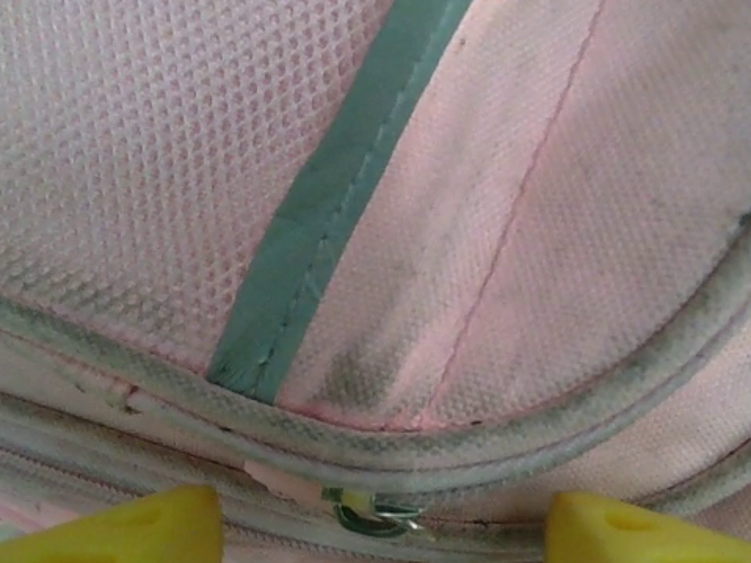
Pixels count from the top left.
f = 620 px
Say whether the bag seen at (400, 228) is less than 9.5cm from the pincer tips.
Yes.

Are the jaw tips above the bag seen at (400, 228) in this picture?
No.

